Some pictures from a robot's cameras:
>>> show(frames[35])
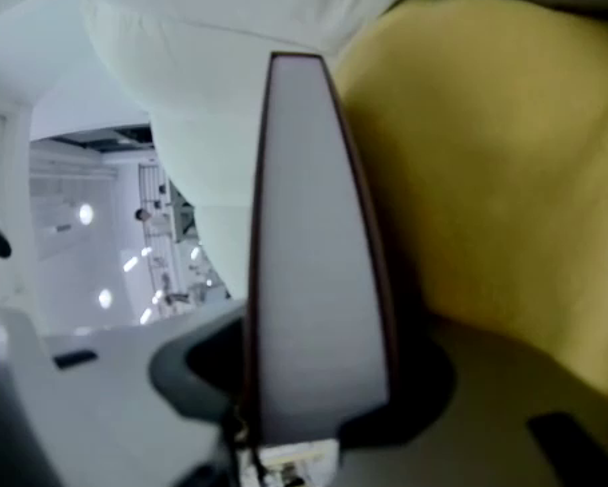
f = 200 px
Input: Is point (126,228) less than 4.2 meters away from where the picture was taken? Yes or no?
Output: no
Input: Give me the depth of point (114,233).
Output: It's roughly 5.84 meters from the lens.
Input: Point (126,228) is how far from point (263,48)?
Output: I'd say 8.79 meters.
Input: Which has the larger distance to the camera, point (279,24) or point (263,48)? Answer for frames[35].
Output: point (263,48)
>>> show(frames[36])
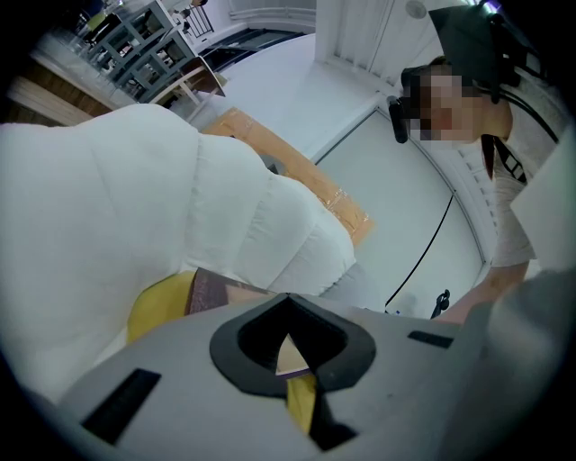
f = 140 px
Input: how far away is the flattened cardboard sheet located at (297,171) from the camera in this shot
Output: Around 1.15 meters.
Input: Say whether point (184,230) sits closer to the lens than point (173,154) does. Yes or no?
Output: no
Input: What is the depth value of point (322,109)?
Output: Point (322,109) sits about 1.23 meters away.
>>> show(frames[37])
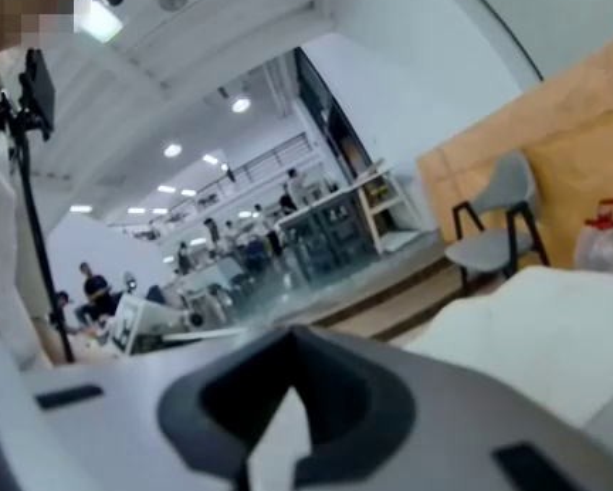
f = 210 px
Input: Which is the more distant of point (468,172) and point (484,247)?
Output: Point (468,172) is further away.
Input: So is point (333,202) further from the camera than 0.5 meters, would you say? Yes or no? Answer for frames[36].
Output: yes
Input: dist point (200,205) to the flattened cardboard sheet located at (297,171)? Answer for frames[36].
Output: roughly 1.06 meters
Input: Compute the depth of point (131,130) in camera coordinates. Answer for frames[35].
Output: Around 3.15 meters.
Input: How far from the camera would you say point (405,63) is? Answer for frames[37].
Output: 1.17 meters.
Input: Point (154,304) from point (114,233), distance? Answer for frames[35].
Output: Best guess: 3.18 meters.
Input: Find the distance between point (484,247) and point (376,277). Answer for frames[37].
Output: Estimated: 0.98 meters.
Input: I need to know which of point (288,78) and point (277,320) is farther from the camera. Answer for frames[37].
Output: The more distant is point (288,78).
